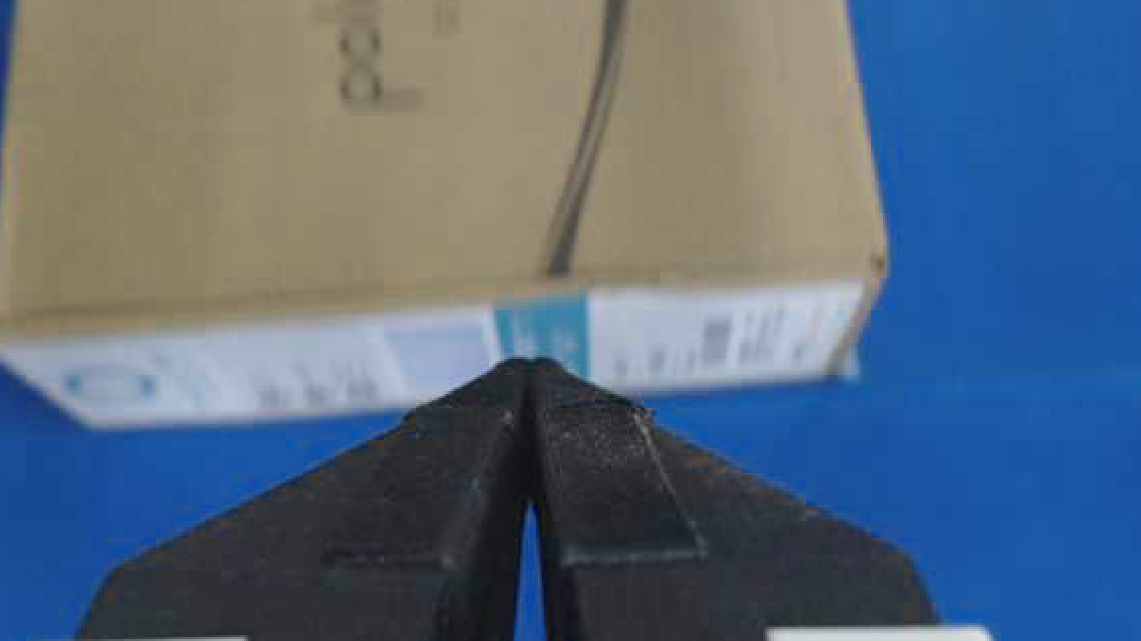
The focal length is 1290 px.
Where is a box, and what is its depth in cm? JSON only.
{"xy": [439, 82], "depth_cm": 29.6}
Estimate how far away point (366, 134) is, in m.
0.293
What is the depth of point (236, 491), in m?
0.332
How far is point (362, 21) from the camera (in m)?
0.301
